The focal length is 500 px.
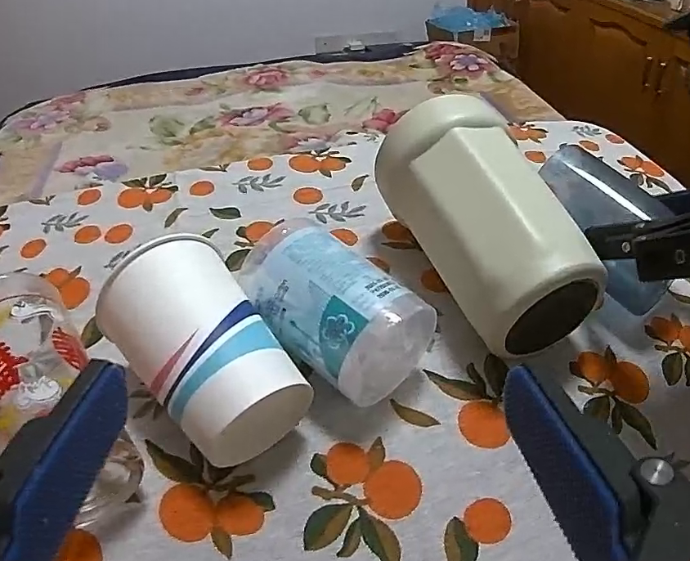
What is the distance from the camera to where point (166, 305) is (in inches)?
7.56

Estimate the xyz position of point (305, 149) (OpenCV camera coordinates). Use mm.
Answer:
(-76, -255, 952)

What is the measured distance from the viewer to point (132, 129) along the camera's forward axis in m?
1.013

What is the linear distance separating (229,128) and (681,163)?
1289 mm

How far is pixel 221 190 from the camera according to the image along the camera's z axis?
35.7cm

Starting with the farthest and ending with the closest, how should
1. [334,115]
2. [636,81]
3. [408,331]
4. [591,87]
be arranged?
1. [591,87]
2. [636,81]
3. [334,115]
4. [408,331]

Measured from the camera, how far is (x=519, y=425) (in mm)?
110

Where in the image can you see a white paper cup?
(200, 347)

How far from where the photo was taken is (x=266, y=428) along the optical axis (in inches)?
7.58

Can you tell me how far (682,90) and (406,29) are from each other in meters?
1.351

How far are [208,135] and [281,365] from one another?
91.2cm

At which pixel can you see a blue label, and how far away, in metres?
[339,314], 0.204 metres

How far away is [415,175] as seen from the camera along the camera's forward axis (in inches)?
10.30

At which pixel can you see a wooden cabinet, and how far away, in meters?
(593, 28), 1.408 meters

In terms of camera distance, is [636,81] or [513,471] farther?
[636,81]

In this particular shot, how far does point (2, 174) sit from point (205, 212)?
81.2 centimetres

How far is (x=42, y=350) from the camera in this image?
175 millimetres

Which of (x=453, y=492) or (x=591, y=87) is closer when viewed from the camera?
(x=453, y=492)

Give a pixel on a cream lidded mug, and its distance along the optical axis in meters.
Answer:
(478, 232), 0.228 meters

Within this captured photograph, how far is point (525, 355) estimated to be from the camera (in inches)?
9.77

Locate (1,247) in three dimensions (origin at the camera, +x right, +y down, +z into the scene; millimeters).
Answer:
(-248, -18, 302)

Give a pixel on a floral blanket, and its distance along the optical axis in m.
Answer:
(241, 109), 1.097 m

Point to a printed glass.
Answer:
[20,338]
